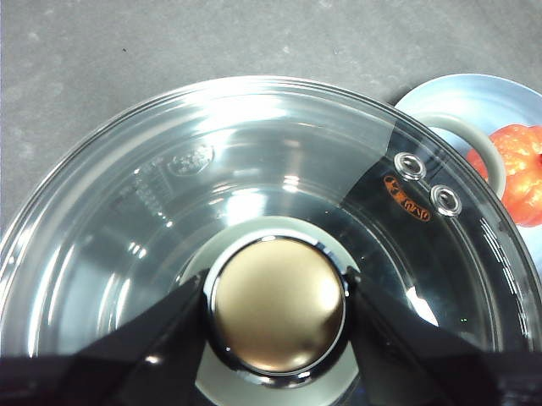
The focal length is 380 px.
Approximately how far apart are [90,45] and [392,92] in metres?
0.30

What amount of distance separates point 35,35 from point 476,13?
0.47 meters

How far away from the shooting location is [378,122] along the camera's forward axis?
19.8 cm

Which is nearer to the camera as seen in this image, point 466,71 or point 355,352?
point 355,352

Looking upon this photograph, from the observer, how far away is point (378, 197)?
199 millimetres

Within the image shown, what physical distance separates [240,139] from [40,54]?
0.954 ft

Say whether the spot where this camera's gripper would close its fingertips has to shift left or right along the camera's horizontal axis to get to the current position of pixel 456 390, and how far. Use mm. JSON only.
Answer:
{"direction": "right", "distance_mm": 24}

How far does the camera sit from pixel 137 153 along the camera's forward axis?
0.644ft

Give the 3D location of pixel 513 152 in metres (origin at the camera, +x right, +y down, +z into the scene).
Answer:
(0.183, -0.039, 0.299)

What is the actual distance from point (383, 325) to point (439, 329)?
0.01 metres

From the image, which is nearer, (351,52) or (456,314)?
(456,314)

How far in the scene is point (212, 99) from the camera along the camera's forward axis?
0.20m

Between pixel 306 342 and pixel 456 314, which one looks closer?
pixel 306 342

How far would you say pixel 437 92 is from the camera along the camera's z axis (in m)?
0.37

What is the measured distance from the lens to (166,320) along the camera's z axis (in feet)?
0.28

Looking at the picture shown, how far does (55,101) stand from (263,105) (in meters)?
0.25

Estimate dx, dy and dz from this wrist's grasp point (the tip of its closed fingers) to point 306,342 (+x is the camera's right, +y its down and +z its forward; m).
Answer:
(0.007, 0.007, -0.021)

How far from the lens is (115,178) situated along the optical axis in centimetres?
19.4

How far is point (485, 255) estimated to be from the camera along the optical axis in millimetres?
174

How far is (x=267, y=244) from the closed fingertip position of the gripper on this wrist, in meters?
0.02

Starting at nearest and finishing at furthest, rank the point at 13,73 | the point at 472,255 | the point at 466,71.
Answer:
the point at 472,255 < the point at 13,73 < the point at 466,71

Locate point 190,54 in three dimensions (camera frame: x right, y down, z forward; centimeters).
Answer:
(-8.6, -14.9, 38.6)

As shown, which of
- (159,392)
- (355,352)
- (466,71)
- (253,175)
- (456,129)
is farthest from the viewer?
(466,71)

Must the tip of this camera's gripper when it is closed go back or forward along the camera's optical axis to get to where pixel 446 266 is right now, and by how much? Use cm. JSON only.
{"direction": "forward", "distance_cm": 6.0}

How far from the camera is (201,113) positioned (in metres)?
0.20

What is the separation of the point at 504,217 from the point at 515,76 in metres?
0.31

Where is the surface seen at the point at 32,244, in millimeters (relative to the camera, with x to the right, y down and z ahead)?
(-109, 18, 172)
